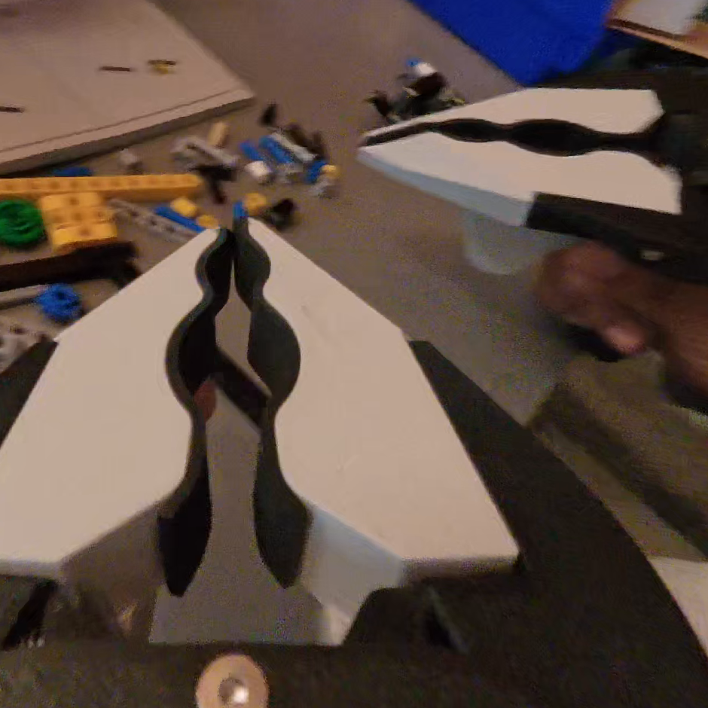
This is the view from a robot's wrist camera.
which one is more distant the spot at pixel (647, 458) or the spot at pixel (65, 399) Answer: the spot at pixel (647, 458)
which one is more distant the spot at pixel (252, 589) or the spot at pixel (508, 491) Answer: the spot at pixel (252, 589)
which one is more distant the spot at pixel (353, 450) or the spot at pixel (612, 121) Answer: the spot at pixel (612, 121)
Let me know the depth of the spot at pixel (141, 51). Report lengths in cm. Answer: 28.0 cm
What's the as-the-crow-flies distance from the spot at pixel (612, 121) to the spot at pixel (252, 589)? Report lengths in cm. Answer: 19.2 cm
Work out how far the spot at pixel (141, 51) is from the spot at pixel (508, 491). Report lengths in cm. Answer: 29.3 cm
